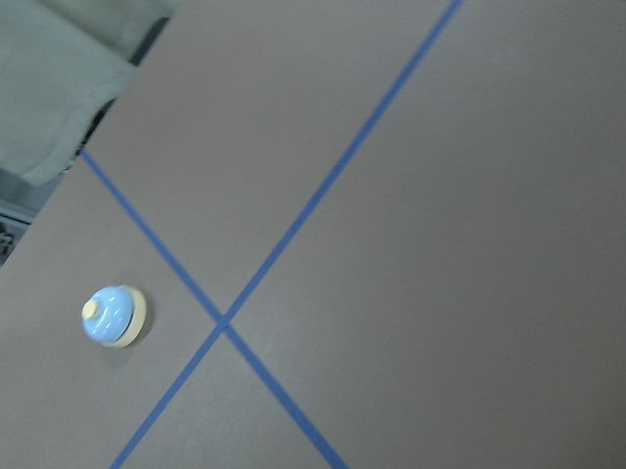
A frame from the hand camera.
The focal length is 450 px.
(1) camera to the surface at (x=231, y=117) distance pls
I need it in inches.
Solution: Looks like 21.5 inches.
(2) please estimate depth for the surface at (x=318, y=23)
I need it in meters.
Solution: Around 0.523 meters.
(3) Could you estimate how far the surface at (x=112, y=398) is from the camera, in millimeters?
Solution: The camera is 470 millimeters from the surface at (x=112, y=398).
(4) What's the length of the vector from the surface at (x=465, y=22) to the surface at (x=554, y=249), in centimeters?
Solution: Close to 23.1 centimeters.
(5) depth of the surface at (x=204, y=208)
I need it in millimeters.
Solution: Somewhere near 510 millimeters.
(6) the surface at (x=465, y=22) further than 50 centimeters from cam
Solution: no
